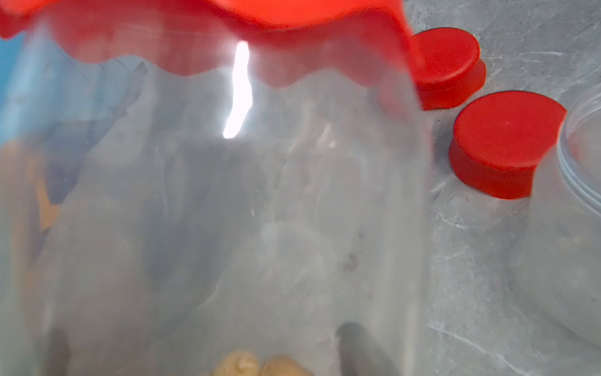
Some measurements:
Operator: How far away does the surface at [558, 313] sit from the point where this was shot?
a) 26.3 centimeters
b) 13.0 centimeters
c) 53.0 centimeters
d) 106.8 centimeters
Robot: a)
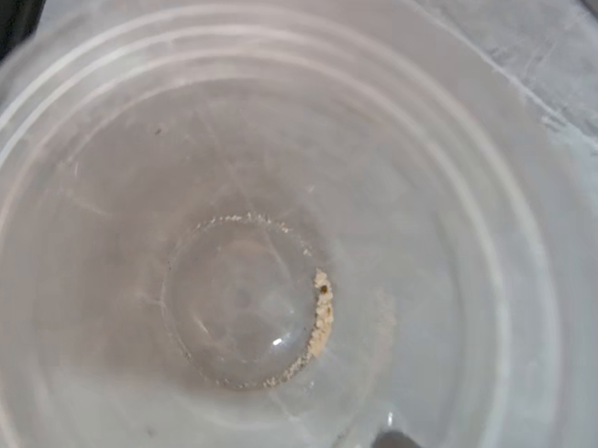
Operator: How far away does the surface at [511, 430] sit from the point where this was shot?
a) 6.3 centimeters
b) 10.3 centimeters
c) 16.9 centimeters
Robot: c)
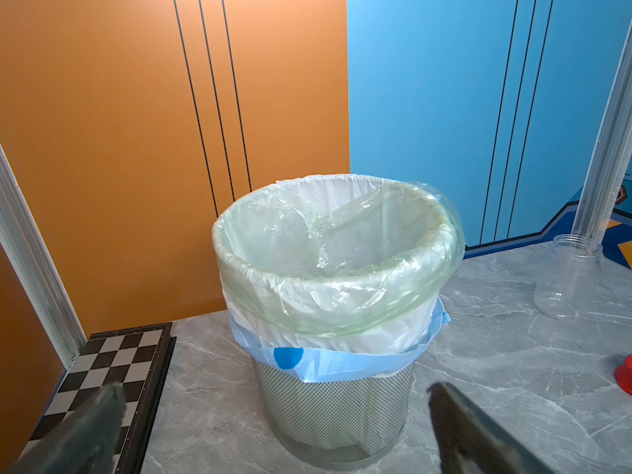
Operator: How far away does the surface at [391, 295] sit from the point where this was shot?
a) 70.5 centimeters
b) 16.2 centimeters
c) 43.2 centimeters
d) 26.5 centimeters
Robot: d)
